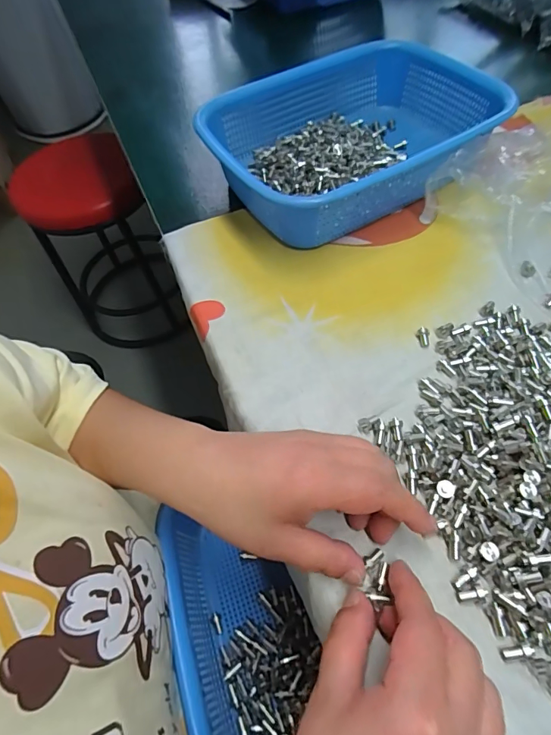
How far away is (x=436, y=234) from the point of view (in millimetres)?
388

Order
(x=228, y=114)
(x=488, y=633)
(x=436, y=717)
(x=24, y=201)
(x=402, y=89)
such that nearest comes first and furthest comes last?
1. (x=436, y=717)
2. (x=488, y=633)
3. (x=228, y=114)
4. (x=402, y=89)
5. (x=24, y=201)

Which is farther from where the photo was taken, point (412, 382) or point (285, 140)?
point (285, 140)

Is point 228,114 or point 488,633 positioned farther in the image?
point 228,114

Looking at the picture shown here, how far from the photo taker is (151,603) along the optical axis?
0.26 metres

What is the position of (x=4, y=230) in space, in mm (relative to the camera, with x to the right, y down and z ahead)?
(-984, -507, 1563)

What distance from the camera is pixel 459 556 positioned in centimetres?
25.6

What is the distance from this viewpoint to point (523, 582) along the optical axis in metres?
0.24

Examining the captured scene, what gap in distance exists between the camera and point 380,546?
0.859 feet

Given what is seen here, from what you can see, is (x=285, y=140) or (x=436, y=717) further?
(x=285, y=140)

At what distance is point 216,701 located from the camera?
348 mm

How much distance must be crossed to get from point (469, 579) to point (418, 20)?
819 mm

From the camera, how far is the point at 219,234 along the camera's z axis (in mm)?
429

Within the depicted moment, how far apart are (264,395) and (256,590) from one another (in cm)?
18.5

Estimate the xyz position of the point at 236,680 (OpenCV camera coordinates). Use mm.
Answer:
(-30, 242, 356)

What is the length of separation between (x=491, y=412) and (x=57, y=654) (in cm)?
27.2

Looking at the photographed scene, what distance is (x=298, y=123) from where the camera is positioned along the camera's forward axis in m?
0.48

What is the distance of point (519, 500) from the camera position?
0.856ft

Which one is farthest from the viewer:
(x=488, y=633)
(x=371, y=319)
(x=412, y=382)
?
(x=371, y=319)

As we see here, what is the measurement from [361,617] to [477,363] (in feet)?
0.62

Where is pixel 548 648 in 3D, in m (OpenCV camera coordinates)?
(0.143, 0.146, 0.229)

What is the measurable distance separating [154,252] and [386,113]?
1133 mm

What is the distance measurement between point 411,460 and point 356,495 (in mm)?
77
